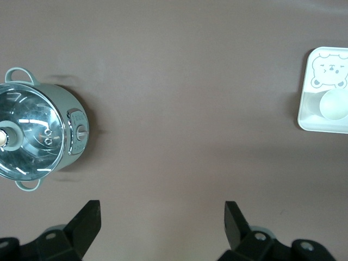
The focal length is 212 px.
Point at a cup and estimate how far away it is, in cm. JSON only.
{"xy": [334, 104], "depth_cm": 48.8}
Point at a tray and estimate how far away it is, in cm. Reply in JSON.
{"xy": [310, 117], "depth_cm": 57.1}
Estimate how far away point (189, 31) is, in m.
0.565
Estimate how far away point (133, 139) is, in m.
0.625
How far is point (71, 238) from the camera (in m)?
0.111
